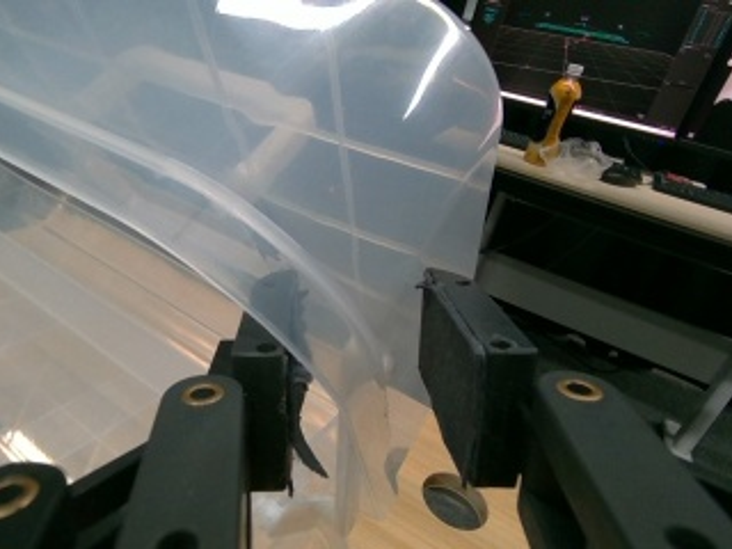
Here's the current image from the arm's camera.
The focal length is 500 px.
1. How far away from the viewer does pixel (540, 241) sit?
A: 1.77 meters B: 1.11 meters
A
2. Pixel (691, 293) and pixel (518, 158): which is further from the camera?
A: pixel (518, 158) B: pixel (691, 293)
B
3. How far from the camera would you say pixel (554, 140) is?
A: 0.37 meters B: 0.65 meters C: 1.15 meters D: 2.03 meters
C
4. how far away is pixel (630, 49) from pixel (540, 241)
A: 1.31 meters B: 2.63 meters C: 5.25 meters D: 0.66 meters
D
5. I need the actual distance from pixel (691, 293) to pixel (518, 158), not the on-screen one.
A: 0.64 meters B: 1.42 meters C: 2.10 meters D: 0.95 meters
D
6. Determine whether pixel (694, 200) or pixel (641, 380) is closer to the camera.
A: pixel (694, 200) B: pixel (641, 380)
A
